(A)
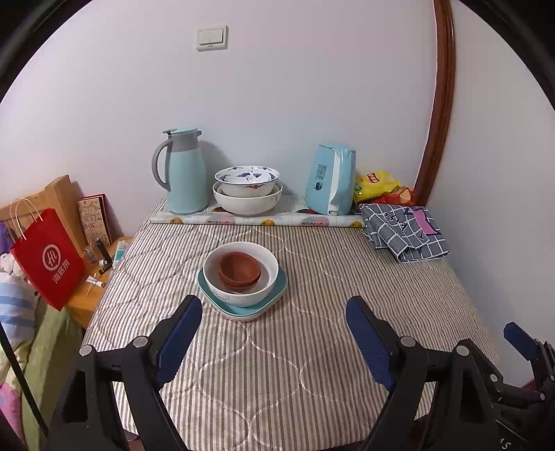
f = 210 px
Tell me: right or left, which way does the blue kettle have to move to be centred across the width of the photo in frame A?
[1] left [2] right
[2] right
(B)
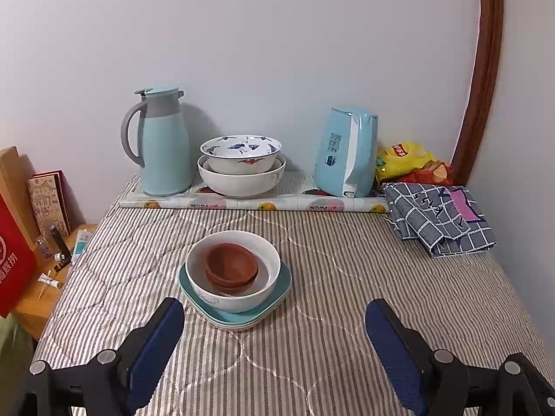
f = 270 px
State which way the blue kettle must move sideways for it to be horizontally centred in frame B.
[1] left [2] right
[2] right
